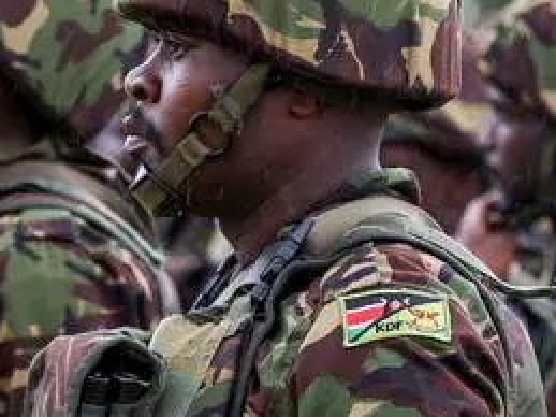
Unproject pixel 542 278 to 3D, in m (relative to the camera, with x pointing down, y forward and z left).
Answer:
(0.23, 14.60, -0.87)

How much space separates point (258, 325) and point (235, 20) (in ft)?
1.58

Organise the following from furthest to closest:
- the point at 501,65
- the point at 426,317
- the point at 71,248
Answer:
the point at 501,65 → the point at 71,248 → the point at 426,317

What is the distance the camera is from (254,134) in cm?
688

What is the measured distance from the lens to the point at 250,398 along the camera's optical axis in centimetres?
647

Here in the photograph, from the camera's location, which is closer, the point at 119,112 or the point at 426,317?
the point at 426,317

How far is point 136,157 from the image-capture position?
7025 millimetres

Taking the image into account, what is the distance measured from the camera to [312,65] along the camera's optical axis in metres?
6.68

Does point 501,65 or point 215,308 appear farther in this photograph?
point 501,65

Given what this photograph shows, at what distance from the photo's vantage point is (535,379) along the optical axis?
6.80 meters

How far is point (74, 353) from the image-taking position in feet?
22.2

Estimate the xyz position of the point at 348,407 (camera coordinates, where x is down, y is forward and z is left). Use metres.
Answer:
(0.28, 6.16, -0.10)

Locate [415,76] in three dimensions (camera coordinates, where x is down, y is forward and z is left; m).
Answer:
(-0.20, 6.74, -0.21)

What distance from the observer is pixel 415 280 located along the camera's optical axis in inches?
252

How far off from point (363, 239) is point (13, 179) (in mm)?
3359

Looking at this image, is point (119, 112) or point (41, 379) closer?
point (41, 379)

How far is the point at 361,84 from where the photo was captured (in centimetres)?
670

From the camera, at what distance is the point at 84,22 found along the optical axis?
988cm

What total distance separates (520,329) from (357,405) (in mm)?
766

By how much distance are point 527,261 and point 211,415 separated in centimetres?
826

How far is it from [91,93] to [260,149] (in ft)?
9.83

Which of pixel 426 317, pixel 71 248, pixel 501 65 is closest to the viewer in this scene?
pixel 426 317

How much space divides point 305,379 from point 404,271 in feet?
0.83
